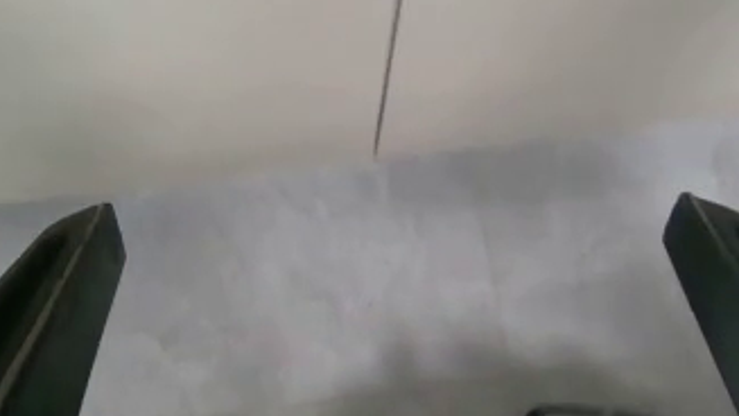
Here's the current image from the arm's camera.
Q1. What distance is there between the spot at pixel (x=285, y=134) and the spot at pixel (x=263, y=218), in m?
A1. 0.20 m.

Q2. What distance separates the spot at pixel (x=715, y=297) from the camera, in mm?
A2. 116 mm.

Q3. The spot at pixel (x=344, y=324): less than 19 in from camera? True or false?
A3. False.

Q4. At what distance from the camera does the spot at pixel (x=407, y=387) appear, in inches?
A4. 30 in.

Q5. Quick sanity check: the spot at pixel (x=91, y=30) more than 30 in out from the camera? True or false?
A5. False.

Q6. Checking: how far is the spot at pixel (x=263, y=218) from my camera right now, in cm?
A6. 79 cm.

